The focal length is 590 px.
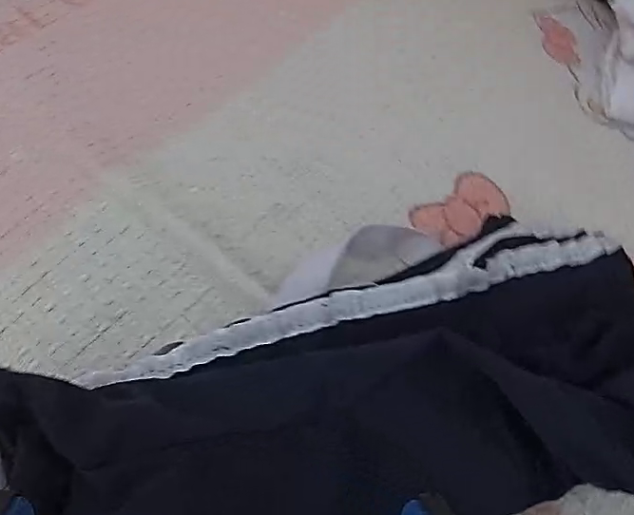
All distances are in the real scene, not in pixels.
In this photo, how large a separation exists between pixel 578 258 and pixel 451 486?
4.19 inches

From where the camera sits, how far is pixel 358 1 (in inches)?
13.96

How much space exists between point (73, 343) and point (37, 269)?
0.04m

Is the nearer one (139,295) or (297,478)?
(297,478)

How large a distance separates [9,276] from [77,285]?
0.110 ft

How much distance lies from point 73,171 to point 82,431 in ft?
0.48

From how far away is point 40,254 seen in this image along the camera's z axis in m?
0.24

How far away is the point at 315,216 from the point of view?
268 millimetres

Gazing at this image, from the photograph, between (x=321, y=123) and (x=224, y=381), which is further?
(x=321, y=123)

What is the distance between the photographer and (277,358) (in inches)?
7.58

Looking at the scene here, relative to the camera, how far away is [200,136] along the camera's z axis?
284mm

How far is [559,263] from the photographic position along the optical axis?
8.81 inches

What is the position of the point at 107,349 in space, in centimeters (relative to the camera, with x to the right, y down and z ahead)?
(-8.3, 3.6, 22.0)

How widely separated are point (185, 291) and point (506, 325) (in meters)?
0.13

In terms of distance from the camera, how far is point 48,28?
30.7 cm

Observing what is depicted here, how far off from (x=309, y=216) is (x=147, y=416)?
0.420 ft

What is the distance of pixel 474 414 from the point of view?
194mm

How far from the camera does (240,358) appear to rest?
7.66 inches

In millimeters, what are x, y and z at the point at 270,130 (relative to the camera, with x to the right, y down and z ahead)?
(-22, -64, 291)

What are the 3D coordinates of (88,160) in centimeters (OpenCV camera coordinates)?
(-10.9, -5.0, 26.8)

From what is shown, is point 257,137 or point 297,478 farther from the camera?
point 257,137
